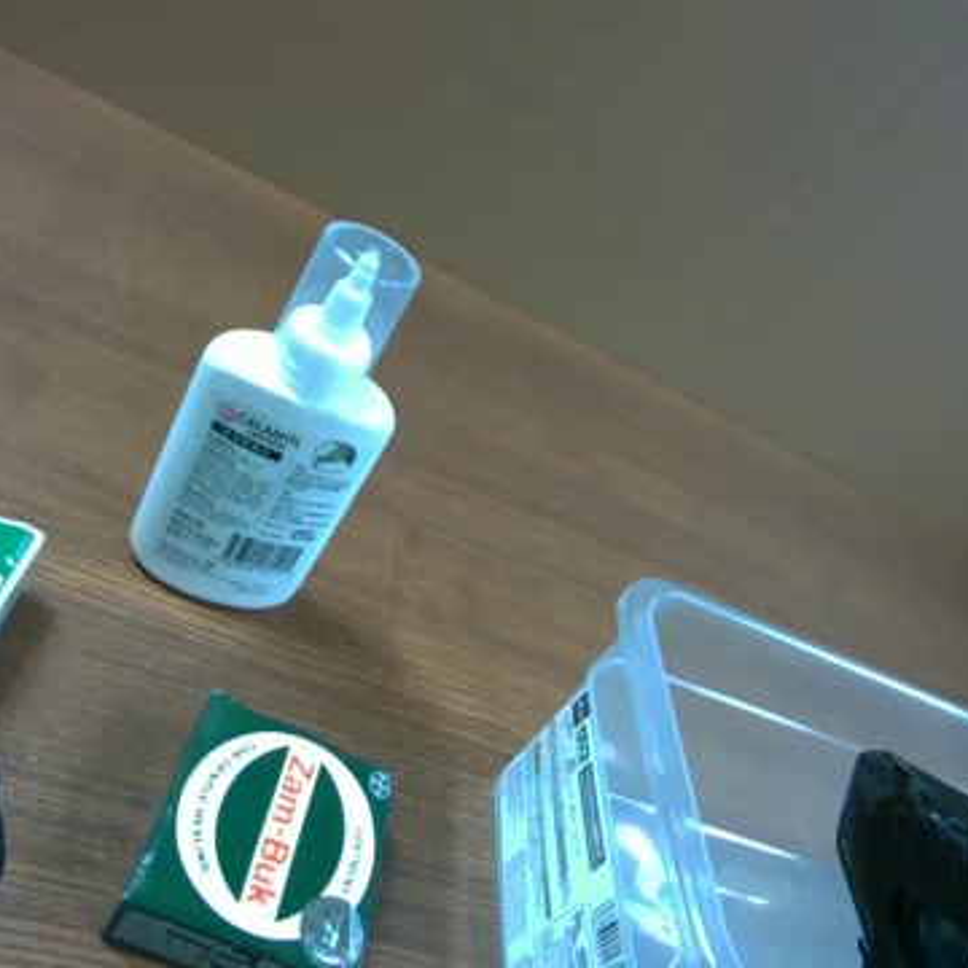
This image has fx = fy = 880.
Prompt: Suppose two grippers wait at opposite side edges of the image. Which one, left or right, has the shorter reach to the green packet at 272,821?
Response: Left

Prompt: If a banner gradually covered the image from the top down, which of the green packet at 272,821 or the small white bottle at 283,426 would be hidden first?
Response: The small white bottle

Prompt: Suppose a fan blew on the green packet at 272,821 from the side that faces away from the centre of the picture. Which way would it get pushed, left or right?
Response: Right

